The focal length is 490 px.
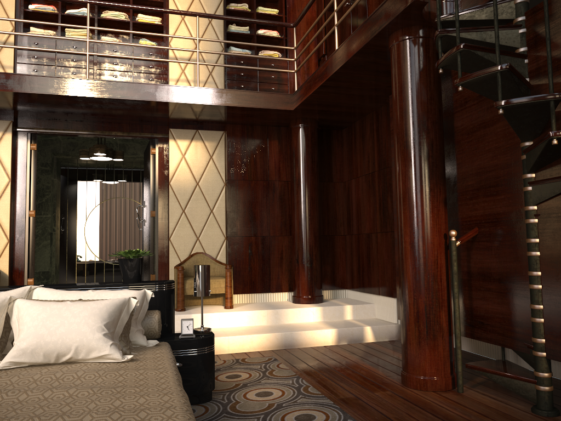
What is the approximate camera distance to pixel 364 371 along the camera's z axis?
3309 mm

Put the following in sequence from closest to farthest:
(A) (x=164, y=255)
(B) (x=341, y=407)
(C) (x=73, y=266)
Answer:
(B) (x=341, y=407), (A) (x=164, y=255), (C) (x=73, y=266)

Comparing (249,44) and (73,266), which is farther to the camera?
(73,266)

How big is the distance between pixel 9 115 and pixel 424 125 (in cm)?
400

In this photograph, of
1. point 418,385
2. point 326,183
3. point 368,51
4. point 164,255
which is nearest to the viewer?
point 418,385

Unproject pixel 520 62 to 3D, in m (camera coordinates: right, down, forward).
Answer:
(1.25, -0.77, 2.53)

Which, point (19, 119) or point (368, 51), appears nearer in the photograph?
point (368, 51)

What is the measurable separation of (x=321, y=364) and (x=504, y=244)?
1.58m

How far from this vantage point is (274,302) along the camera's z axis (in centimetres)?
514

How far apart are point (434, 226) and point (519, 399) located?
1.05 metres

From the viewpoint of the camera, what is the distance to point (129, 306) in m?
2.30

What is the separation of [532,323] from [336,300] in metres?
2.87

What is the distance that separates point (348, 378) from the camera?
315 cm

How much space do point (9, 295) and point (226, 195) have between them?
297 cm

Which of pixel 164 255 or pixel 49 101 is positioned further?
pixel 164 255

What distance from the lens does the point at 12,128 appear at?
188 inches

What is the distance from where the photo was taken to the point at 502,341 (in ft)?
8.88

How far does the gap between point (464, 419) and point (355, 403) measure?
0.56 m

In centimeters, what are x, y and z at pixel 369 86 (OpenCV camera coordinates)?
(76, -105, 413)

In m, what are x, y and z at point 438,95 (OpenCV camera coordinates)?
(0.97, -0.71, 3.01)

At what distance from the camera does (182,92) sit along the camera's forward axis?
449cm

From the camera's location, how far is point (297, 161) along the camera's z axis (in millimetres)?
5092

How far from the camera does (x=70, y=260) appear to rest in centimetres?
656
